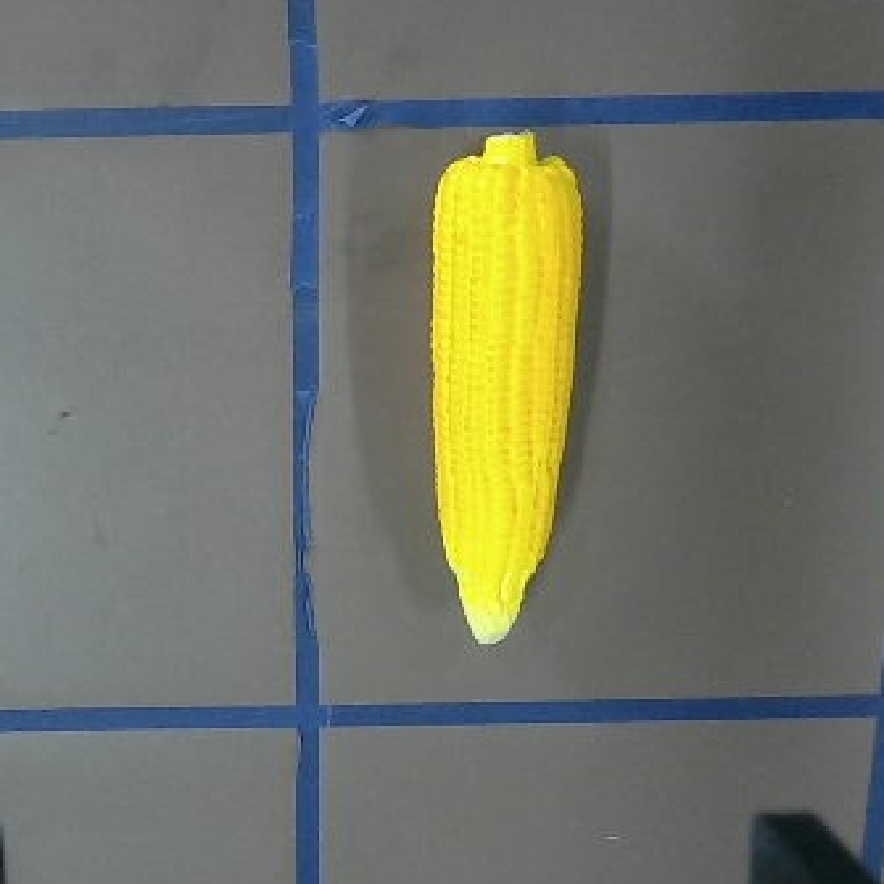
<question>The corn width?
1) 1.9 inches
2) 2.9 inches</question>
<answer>1) 1.9 inches</answer>
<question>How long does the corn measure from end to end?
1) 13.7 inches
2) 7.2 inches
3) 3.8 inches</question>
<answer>2) 7.2 inches</answer>
